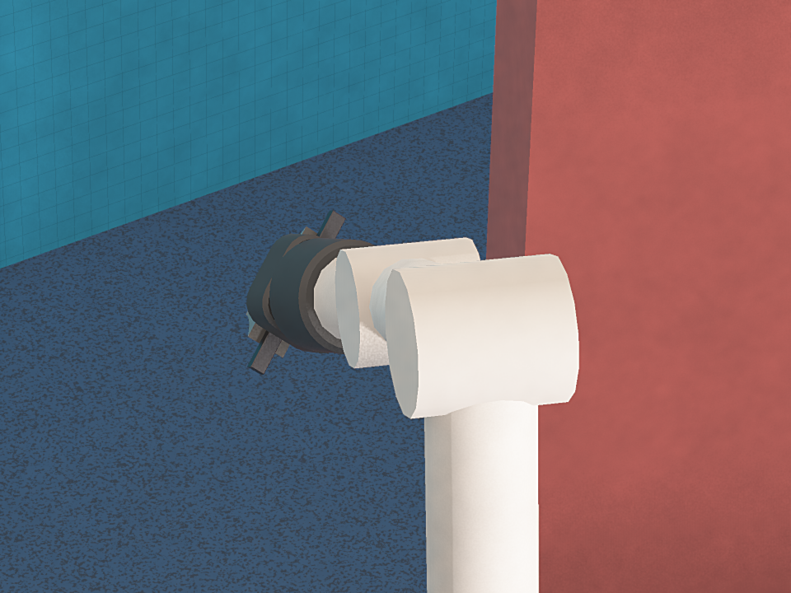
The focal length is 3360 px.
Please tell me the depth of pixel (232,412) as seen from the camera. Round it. Roughly 3.8 metres.
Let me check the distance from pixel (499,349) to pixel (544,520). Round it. approx 1.3 metres
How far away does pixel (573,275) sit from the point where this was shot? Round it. I'd say 2.6 metres.
